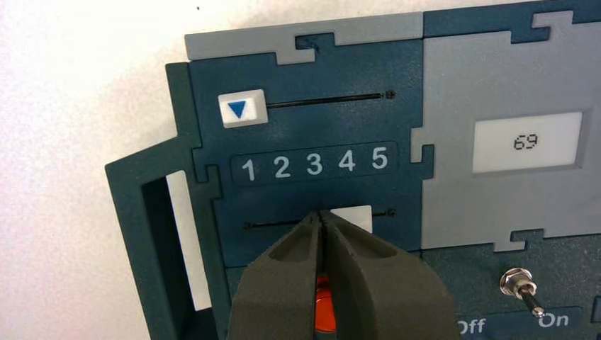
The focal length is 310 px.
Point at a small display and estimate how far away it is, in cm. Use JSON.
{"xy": [524, 142], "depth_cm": 14.1}
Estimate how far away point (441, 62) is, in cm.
13.0
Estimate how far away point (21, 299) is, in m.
0.26
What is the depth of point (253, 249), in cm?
15.2
